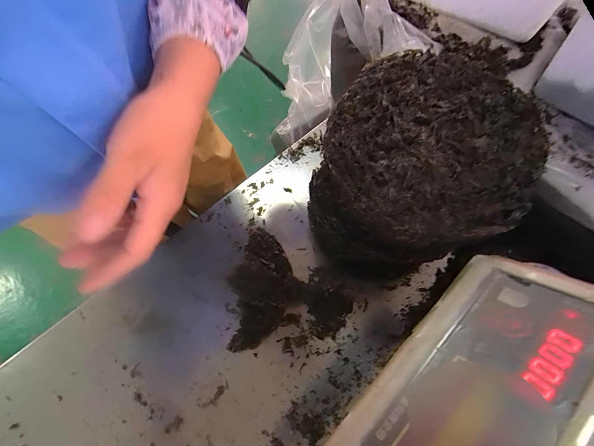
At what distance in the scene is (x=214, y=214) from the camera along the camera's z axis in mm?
510

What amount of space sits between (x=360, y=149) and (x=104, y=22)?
21.3 cm

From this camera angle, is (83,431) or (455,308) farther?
(83,431)

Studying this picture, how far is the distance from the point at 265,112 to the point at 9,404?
135.6 cm

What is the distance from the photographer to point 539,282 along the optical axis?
22.9 cm

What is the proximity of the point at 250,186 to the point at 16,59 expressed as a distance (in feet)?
1.276

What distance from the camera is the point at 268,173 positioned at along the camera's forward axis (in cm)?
54.4

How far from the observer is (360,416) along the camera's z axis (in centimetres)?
22.0

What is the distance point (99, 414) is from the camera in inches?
15.42

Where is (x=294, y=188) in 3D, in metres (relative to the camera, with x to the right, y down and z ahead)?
(-0.004, -0.064, 0.529)

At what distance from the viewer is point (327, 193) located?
38.4 cm

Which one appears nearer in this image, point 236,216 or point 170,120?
point 170,120

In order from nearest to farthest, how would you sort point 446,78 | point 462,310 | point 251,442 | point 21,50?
point 21,50 → point 462,310 → point 446,78 → point 251,442

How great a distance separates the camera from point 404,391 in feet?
0.719

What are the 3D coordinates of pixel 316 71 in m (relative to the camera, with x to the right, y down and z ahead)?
(0.078, -0.603, 1.149)

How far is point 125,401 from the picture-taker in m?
0.397

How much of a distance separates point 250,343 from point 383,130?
331 mm

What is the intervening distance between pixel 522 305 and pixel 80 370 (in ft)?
1.776

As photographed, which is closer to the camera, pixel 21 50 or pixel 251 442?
pixel 21 50

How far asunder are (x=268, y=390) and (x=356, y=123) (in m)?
0.363

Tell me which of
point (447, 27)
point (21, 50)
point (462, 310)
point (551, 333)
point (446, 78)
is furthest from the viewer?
point (447, 27)

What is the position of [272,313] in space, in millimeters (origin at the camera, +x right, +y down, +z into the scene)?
(-35, 132, 420)

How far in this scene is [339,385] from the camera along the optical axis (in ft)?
1.308
